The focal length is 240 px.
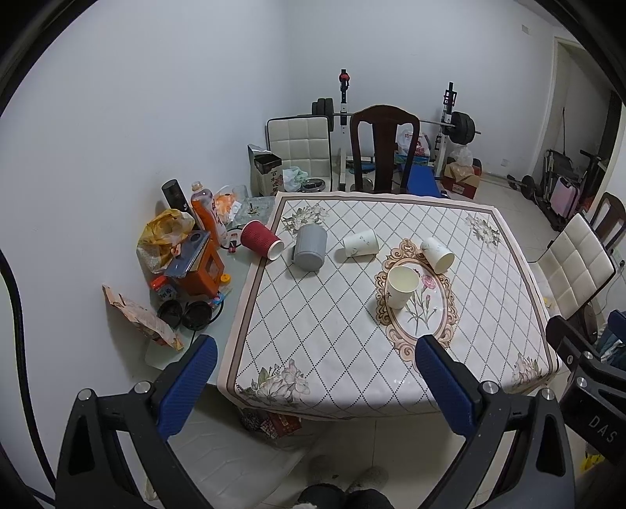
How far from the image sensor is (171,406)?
65 millimetres

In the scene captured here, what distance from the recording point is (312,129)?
4.353ft

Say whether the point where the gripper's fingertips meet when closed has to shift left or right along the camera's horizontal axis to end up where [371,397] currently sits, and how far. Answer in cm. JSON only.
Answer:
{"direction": "right", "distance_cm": 11.2}

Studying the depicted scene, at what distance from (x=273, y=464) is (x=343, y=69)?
8.093 ft

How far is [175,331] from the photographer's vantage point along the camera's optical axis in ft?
1.75

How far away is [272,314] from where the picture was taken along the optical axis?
0.56m

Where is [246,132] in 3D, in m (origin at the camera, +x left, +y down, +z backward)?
(0.357, -0.684, -1.073)

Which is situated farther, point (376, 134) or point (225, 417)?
point (376, 134)

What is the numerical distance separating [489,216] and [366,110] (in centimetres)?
85.2

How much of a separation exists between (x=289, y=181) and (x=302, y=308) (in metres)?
0.98

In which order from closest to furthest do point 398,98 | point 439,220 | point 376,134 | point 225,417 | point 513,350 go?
point 513,350
point 225,417
point 439,220
point 376,134
point 398,98

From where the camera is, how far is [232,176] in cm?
102.0

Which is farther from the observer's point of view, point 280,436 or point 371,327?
point 280,436

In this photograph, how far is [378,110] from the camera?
1102 millimetres

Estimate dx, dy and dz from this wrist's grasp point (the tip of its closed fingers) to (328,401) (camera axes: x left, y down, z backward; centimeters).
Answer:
(-2.7, 23.6, -29.2)

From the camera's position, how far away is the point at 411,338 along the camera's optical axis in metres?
0.49

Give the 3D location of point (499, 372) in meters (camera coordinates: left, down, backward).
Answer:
(-0.431, 0.251, -0.398)

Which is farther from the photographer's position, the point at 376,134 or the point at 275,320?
the point at 376,134

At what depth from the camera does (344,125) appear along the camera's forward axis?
1921 mm

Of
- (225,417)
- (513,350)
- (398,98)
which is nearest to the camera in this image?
(513,350)

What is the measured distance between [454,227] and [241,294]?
2.303ft

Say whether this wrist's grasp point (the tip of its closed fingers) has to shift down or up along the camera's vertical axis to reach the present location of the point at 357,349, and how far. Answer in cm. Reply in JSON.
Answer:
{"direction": "down", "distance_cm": 14.5}

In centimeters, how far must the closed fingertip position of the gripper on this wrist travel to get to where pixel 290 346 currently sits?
40.4

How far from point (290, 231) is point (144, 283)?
18.36 inches

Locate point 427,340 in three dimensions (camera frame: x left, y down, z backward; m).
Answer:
(-0.053, 0.035, -0.100)

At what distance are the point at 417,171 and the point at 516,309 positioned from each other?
5.464ft

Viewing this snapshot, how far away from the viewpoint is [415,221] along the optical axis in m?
0.73
